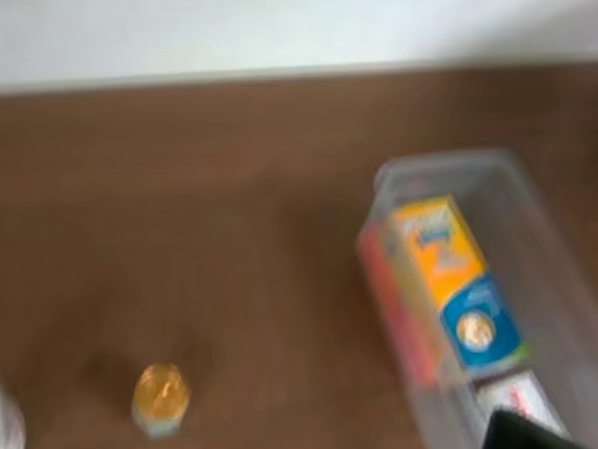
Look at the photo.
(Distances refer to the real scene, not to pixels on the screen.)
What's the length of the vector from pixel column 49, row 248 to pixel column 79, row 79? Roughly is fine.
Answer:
0.21 metres
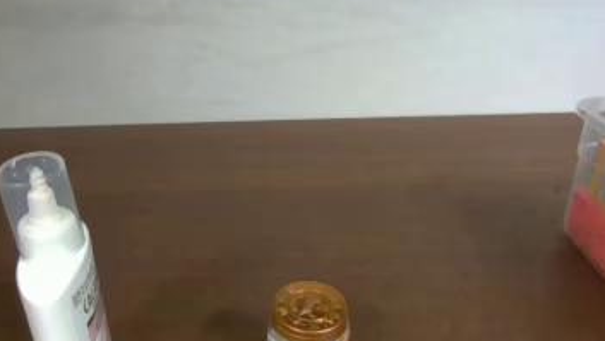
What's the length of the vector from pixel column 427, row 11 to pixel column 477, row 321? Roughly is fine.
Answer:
0.34 metres
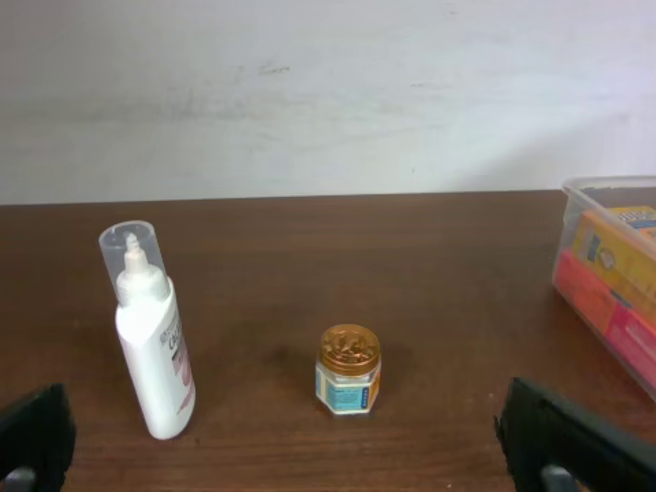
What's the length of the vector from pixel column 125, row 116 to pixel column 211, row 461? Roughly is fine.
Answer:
0.46 metres
